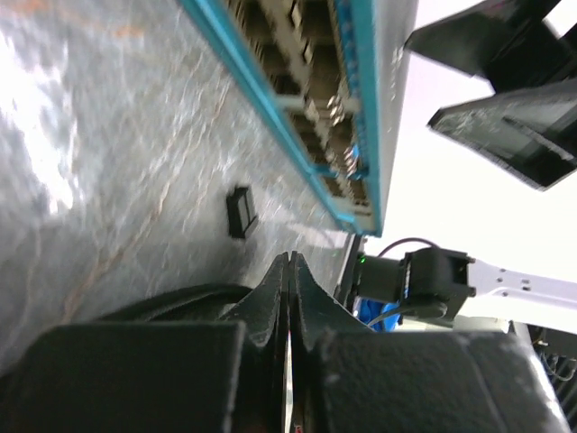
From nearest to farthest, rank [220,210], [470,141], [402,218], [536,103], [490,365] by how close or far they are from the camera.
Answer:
1. [490,365]
2. [220,210]
3. [536,103]
4. [470,141]
5. [402,218]

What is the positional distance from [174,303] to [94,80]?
0.056 meters

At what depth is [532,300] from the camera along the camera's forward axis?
41.3cm

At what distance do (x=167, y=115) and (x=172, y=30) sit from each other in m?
0.019

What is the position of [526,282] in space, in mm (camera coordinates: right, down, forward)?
(286, 79, 428)

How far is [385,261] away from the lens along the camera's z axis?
487mm

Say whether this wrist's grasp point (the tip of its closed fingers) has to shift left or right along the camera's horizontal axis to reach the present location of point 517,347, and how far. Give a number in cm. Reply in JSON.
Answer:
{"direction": "right", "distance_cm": 2.3}

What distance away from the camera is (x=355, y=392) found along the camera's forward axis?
0.100ft

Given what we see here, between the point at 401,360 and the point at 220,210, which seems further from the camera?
the point at 220,210

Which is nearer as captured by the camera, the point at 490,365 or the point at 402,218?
the point at 490,365

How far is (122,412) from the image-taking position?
29 mm

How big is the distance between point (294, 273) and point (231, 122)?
0.054m

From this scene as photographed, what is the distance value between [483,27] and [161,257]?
0.262m

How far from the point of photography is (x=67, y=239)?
0.199ft

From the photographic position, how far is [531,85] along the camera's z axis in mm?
235

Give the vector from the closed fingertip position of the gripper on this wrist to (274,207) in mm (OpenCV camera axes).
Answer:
(-7, -23, 15)

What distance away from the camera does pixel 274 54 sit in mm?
101

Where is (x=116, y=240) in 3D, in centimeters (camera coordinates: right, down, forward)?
(-3.6, 0.5, 7.2)

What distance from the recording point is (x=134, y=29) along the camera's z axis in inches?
2.69

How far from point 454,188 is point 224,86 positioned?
68.0 cm

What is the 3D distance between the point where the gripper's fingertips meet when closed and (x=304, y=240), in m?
0.080

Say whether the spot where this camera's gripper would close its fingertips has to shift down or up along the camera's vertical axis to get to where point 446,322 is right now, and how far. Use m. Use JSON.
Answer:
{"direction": "down", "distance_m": 0.118}

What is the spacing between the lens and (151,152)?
0.256 ft

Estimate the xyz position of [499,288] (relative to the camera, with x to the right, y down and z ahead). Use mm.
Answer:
(249, 85, 424)

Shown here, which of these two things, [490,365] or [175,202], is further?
[175,202]

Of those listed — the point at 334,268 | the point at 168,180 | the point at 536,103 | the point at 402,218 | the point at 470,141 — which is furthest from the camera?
the point at 402,218
